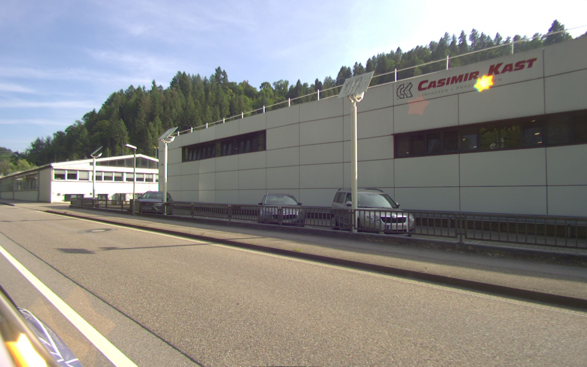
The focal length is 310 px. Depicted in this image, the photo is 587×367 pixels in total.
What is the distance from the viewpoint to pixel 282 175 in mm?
20185

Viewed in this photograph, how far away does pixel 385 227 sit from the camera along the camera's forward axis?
7396 mm

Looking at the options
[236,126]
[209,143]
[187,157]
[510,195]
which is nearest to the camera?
[510,195]

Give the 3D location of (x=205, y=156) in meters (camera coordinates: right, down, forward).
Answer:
(-7.33, -2.26, 26.94)

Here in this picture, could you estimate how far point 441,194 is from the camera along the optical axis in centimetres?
1414

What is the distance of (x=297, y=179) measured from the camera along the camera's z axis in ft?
63.4

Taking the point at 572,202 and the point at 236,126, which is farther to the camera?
the point at 236,126

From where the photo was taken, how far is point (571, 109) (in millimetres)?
11200

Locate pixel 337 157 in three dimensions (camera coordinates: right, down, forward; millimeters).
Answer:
(2855, -1394, 17791)

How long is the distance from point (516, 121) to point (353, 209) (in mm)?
8472

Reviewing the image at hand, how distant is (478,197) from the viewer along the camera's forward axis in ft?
43.2

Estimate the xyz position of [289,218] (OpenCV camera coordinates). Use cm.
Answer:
(1, 108, 945)

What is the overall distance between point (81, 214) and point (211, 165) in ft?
32.5

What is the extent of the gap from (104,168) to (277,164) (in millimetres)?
29780

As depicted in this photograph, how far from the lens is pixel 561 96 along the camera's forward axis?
11432 mm

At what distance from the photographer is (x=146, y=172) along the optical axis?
142 feet

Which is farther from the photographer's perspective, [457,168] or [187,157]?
[187,157]

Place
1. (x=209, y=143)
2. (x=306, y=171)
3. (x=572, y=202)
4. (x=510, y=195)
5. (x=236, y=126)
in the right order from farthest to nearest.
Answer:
(x=209, y=143) > (x=236, y=126) > (x=306, y=171) > (x=510, y=195) > (x=572, y=202)

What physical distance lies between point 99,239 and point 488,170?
48.7 feet

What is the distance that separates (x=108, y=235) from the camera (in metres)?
10.1

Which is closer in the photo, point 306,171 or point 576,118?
point 576,118

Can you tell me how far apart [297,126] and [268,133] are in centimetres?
258

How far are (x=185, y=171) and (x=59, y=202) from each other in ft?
61.1
